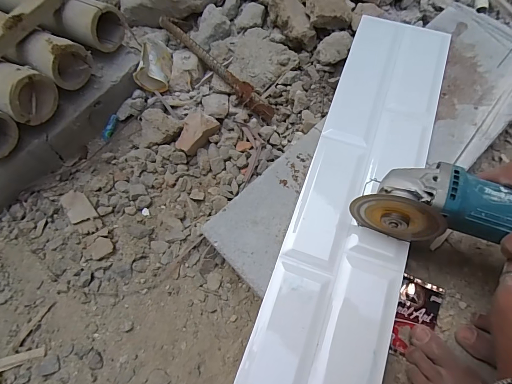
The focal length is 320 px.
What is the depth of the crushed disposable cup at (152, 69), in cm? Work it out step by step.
Endpoints: (152, 39), (152, 92)
True span ≈ 9.8 cm
Span in the image = 92 - 39 = 53 px
Depth = focal length · true span / span in the image = 320 · 9.8 / 53 = 59.2 cm
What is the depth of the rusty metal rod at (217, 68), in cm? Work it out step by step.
Endpoints: (163, 16), (271, 120)
True span ≈ 27.3 cm
Span in the image = √((271 - 163)² + (120 - 16)²) = 150 px
Depth = focal length · true span / span in the image = 320 · 27.3 / 150 = 58.2 cm
